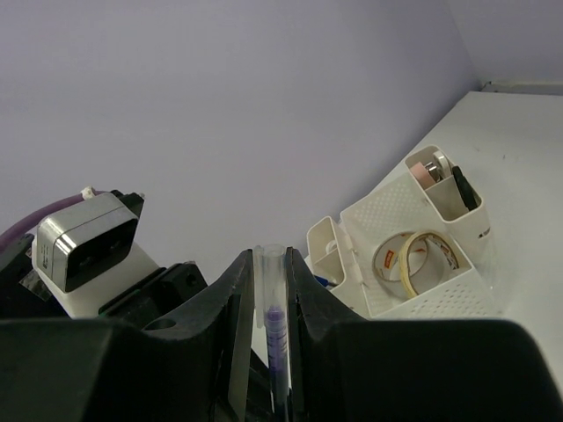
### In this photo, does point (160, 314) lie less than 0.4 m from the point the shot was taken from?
Yes

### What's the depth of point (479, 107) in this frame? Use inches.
25.2 in

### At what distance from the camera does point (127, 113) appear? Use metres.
0.519 m

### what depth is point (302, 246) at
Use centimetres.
70.9 cm

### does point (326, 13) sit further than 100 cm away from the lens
No

